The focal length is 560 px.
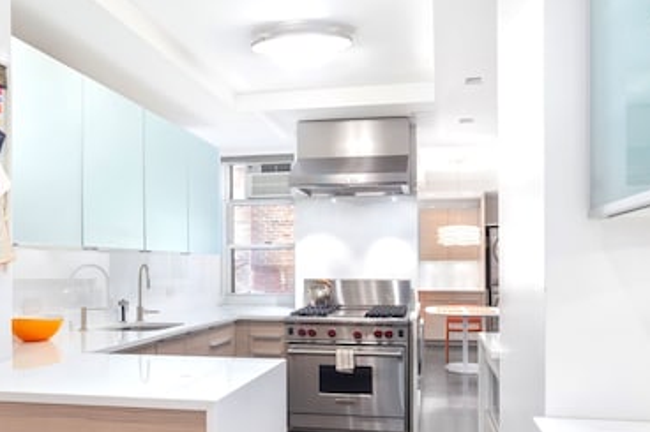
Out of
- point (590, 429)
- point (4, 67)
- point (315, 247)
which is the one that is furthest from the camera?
point (315, 247)

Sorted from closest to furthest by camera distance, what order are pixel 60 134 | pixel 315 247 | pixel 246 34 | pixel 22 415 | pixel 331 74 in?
pixel 22 415
pixel 60 134
pixel 246 34
pixel 331 74
pixel 315 247

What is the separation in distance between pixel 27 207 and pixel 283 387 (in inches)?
52.7

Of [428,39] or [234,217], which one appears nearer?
[428,39]

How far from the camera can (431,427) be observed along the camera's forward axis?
4.28 meters

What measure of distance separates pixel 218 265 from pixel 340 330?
199cm

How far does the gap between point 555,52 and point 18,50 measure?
2139mm

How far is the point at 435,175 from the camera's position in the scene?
769cm

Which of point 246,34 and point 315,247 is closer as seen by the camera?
point 246,34

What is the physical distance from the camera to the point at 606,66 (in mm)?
1315

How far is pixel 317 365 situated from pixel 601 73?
3305 millimetres

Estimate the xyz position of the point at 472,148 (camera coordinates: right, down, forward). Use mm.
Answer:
(1504, -669, 5724)

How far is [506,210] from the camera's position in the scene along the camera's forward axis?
7.09ft

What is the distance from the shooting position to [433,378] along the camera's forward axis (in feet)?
20.3

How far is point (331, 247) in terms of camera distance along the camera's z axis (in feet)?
17.2

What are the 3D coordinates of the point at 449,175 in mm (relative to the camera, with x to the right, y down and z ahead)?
(1701, -535, 7638)

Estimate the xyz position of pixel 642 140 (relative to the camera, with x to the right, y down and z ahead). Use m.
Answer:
(0.62, -0.15, 1.10)

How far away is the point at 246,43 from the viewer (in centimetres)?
347

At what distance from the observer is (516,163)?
193 centimetres

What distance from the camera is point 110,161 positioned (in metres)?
3.08

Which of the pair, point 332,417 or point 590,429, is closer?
point 590,429

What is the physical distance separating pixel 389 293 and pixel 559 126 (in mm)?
3737

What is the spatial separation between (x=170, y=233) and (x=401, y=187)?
6.30 feet
